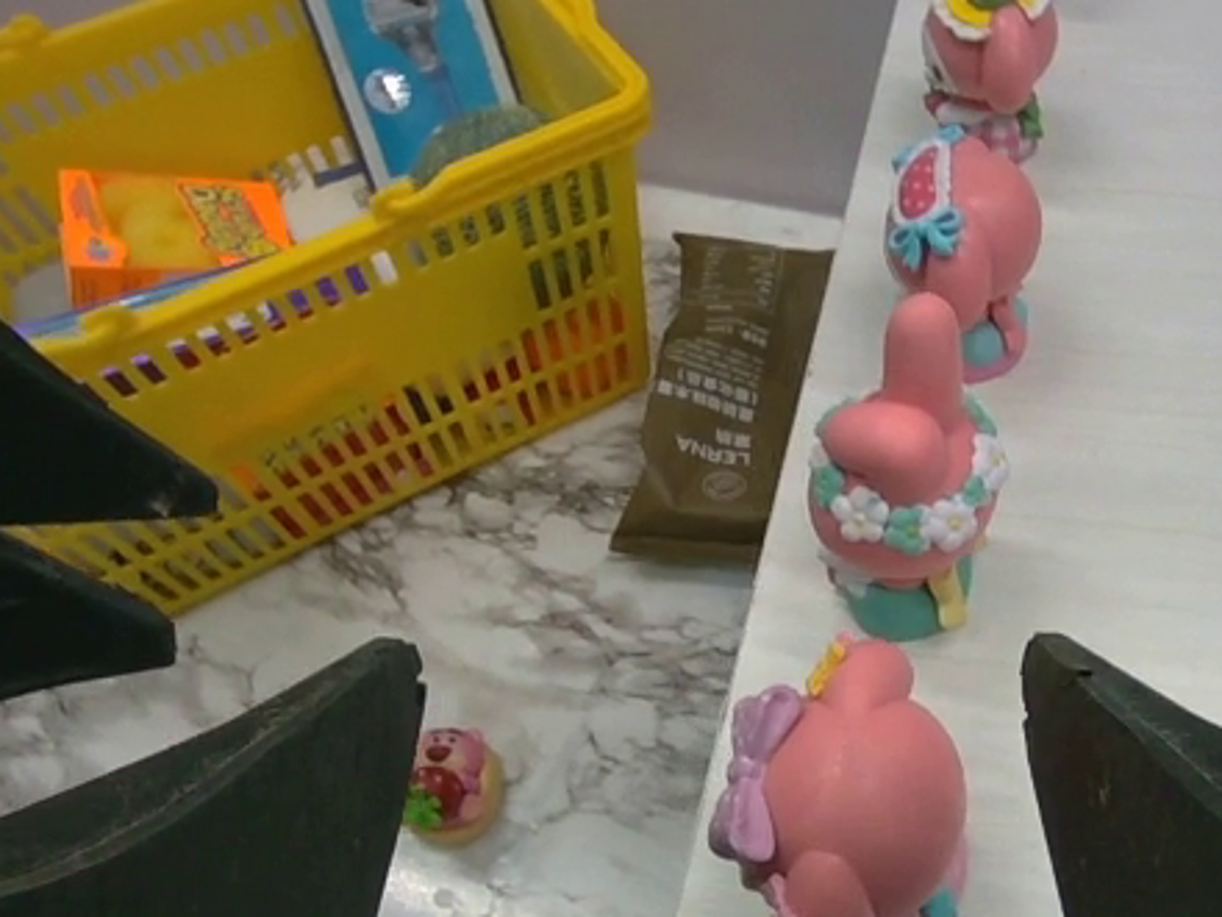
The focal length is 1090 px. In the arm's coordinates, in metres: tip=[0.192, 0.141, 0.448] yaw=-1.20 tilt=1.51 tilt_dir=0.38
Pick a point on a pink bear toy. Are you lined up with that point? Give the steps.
Pink bear toy: at (842, 810)
Spot straight below the gripper: (747, 782)
Offset right in the picture ≈ 0.016 m
Offset up in the picture ≈ -0.006 m
Picture right, in the arm's axes = (cos(yaw), sin(yaw)) = (cos(-1.20), sin(-1.20)) = (0.362, -0.932)
Picture up, in the arm's axes = (-sin(yaw), cos(yaw)) = (0.932, 0.362)
Move = offset right × picture right + offset up × picture up = 0.016 × (0.362, -0.932) + (-0.006) × (0.932, 0.362) = (0.000, -0.017) m
Goal = tip + move = (0.192, 0.141) + (0.000, -0.017) = (0.192, 0.124) m
Distance to move = √(0.000² + (-0.017)²) = 0.017 m
Lined up (within 0.02 m)? 0.017 < 0.02, so yes
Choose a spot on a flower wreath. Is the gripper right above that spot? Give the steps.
Flower wreath: at (928, 526)
Spot straight below the gripper: (747, 782)
Offset right in the picture ≈ 0.035 m
Offset up in the picture ≈ 0.053 m
Picture right, in the arm's axes = (cos(yaw), sin(yaw)) = (cos(-1.20), sin(-1.20)) = (0.362, -0.932)
Picture up, in the arm's axes = (-sin(yaw), cos(yaw)) = (0.932, 0.362)
Move = offset right × picture right + offset up × picture up = 0.035 × (0.362, -0.932) + 0.053 × (0.932, 0.362) = (0.062, -0.013) m
Goal = tip + move = (0.192, 0.141) + (0.062, -0.013) = (0.254, 0.128) m
Distance to move = √(0.062² + (-0.013)²) = 0.063 m
Lined up (within 0.02 m)? 0.063 ≥ 0.02, so no
